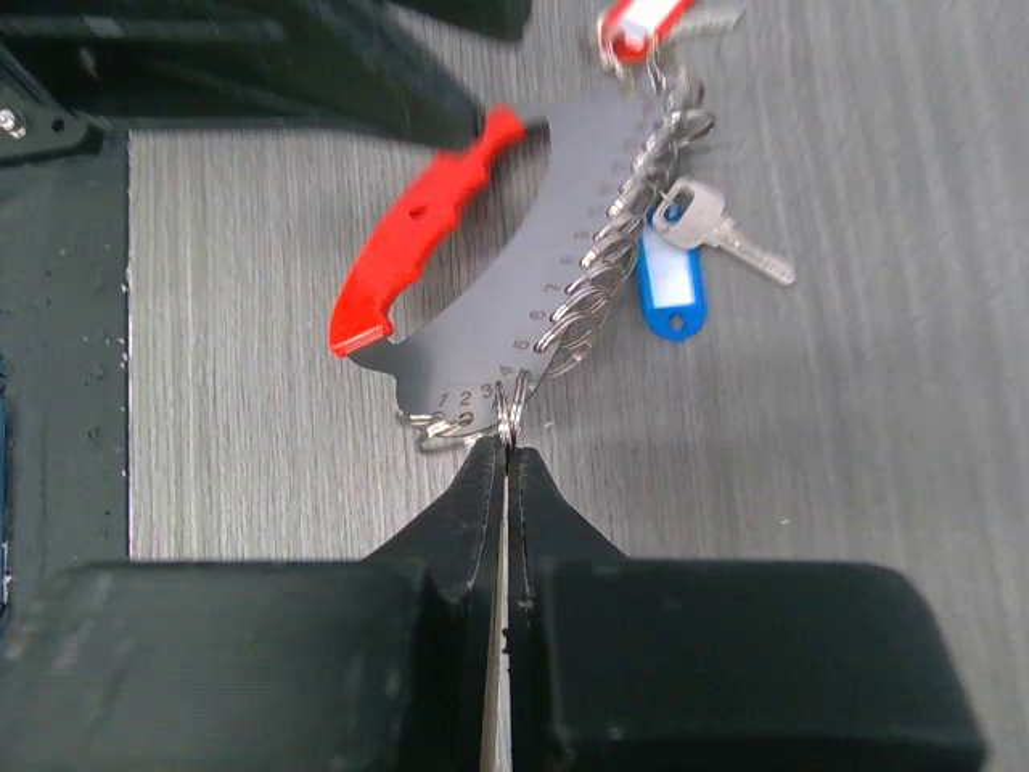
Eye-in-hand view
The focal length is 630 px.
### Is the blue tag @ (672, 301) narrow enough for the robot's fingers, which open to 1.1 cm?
no

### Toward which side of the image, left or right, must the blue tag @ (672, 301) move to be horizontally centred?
left

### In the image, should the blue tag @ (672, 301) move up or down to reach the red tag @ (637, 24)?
up

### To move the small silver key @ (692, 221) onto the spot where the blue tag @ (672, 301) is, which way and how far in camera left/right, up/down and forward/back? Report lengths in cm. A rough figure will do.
left 1 cm, down 3 cm, back 0 cm

